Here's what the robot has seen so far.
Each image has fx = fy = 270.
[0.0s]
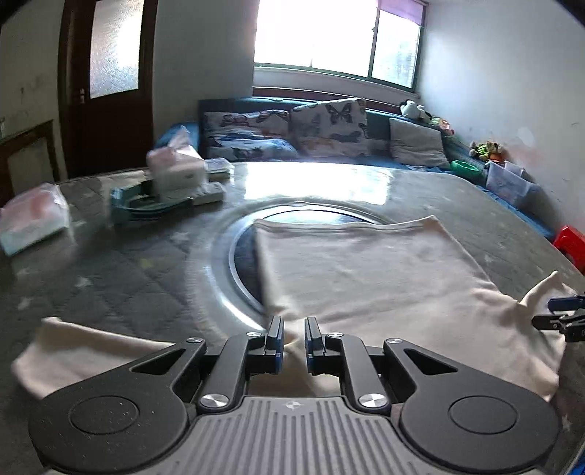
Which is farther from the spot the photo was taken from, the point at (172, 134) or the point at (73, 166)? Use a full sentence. Comparing the point at (73, 166) and the point at (172, 134), the more distant object is the point at (73, 166).
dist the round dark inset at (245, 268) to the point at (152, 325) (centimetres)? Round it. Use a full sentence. A string stretched from the round dark inset at (245, 268) to the point at (152, 325) would measure 11 cm.
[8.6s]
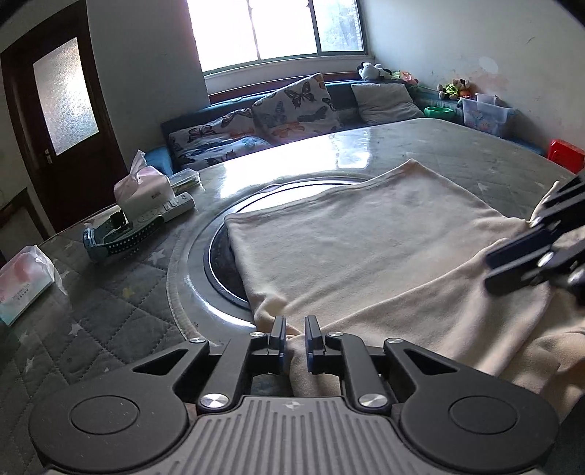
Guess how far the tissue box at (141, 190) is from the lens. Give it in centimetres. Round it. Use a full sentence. The camera sees the tissue box at (141, 190) at a depth of 35 cm.
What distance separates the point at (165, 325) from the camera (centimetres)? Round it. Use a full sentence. From where the picture was taken, the point at (165, 325) is about 21 cm away.
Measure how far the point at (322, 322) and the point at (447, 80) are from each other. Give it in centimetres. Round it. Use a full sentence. A straight line from the point at (322, 322) to the point at (447, 80) would be 278 cm long.
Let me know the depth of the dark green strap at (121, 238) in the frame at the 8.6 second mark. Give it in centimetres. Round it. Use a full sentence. Seen from the camera, the dark green strap at (121, 238) in the frame at the 8.6 second mark lies at a depth of 31 cm.
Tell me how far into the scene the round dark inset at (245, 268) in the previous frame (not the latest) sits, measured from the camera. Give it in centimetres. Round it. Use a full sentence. Measured from the camera, the round dark inset at (245, 268) in the previous frame (not the latest) is 28 cm away.
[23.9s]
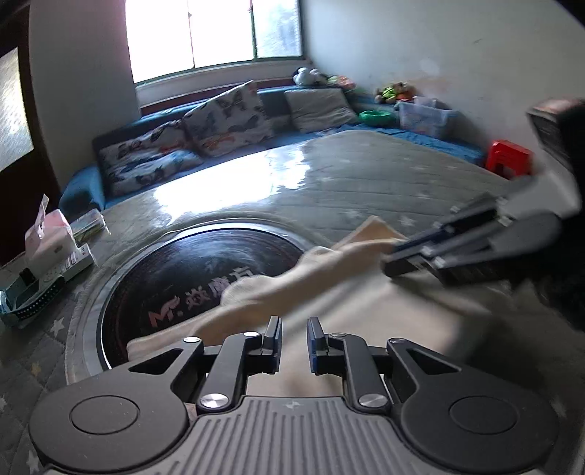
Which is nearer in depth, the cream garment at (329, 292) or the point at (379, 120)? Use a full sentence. Looking at the cream garment at (329, 292) and the point at (379, 120), what sits nearer the lens is the cream garment at (329, 292).
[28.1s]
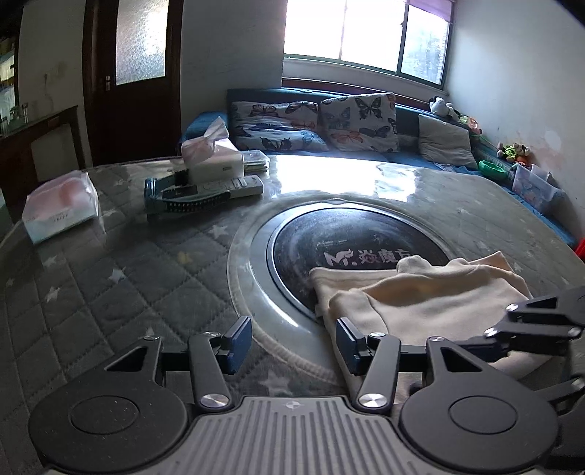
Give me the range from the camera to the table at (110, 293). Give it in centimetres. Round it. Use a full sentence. Along the camera's viewing axis, the table at (110, 293) is 22 cm out.
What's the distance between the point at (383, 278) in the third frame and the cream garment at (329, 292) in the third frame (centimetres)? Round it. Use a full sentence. Going straight from the point at (383, 278) in the third frame to the cream garment at (329, 292) in the third frame covers 5 cm.
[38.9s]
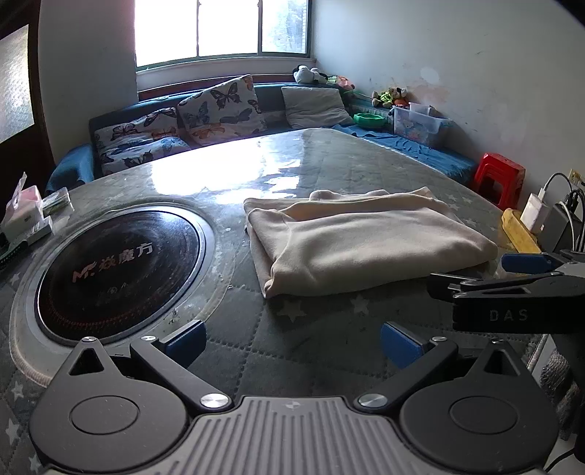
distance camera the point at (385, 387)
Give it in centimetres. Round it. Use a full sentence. The distance from the camera to the point at (385, 387) is 7 cm.
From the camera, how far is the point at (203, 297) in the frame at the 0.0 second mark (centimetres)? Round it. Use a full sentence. The point at (203, 297) in the frame at the 0.0 second mark has a depth from the camera of 24 cm.
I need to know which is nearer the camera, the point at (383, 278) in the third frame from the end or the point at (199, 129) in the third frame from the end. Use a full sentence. Comparing the point at (383, 278) in the third frame from the end with the point at (199, 129) in the third frame from the end, the nearer to the camera is the point at (383, 278) in the third frame from the end.
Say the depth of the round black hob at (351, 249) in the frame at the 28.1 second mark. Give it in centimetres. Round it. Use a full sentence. From where the picture was taken, the round black hob at (351, 249) in the frame at the 28.1 second mark is about 32 cm away.
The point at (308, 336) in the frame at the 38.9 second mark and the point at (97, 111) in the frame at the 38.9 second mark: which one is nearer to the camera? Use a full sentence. Of the point at (97, 111) in the frame at the 38.9 second mark and the point at (308, 336) in the frame at the 38.9 second mark, the one nearer the lens is the point at (308, 336) in the frame at the 38.9 second mark.
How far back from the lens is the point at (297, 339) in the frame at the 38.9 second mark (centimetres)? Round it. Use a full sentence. The scene depth at the point at (297, 339) in the frame at the 38.9 second mark is 20 cm.
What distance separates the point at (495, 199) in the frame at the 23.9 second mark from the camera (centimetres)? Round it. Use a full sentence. The point at (495, 199) in the frame at the 23.9 second mark appears at a camera distance of 17 cm.
